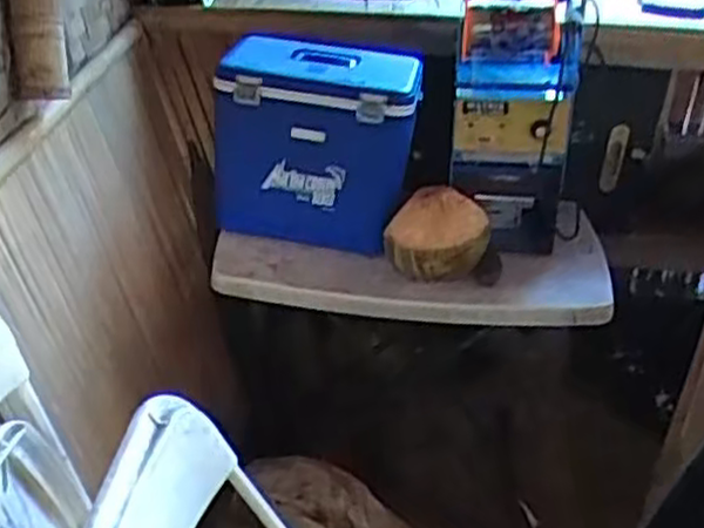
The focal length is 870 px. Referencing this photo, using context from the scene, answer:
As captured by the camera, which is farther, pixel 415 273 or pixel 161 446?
pixel 415 273

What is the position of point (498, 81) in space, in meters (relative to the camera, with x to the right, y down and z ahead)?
(0.265, -0.332, 1.614)

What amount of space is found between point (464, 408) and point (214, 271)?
78.2 centimetres

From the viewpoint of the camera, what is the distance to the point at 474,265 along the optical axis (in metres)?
1.603

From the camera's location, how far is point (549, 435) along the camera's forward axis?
2160 millimetres

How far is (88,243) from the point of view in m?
1.500

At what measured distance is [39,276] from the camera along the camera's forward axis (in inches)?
50.74

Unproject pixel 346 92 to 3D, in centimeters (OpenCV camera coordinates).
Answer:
(-1.0, -31.4, 160.0)

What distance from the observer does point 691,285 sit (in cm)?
262.8

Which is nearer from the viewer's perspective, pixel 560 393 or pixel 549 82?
pixel 549 82

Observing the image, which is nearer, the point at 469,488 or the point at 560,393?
the point at 469,488

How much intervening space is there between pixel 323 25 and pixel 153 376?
80.9cm

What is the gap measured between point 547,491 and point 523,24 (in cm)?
107.9

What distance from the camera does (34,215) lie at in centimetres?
129.4

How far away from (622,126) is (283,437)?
1.008 meters

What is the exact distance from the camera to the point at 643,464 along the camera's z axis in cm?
221.4

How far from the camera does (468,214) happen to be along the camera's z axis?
1585 millimetres

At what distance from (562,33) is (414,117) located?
0.294 metres

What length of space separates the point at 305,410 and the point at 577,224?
2.251 feet

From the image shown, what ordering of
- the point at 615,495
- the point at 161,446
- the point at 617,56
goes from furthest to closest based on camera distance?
1. the point at 615,495
2. the point at 617,56
3. the point at 161,446

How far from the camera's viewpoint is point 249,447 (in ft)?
6.024

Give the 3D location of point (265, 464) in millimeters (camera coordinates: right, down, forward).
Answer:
(-180, 417, 1805)

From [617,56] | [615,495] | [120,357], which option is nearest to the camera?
[120,357]
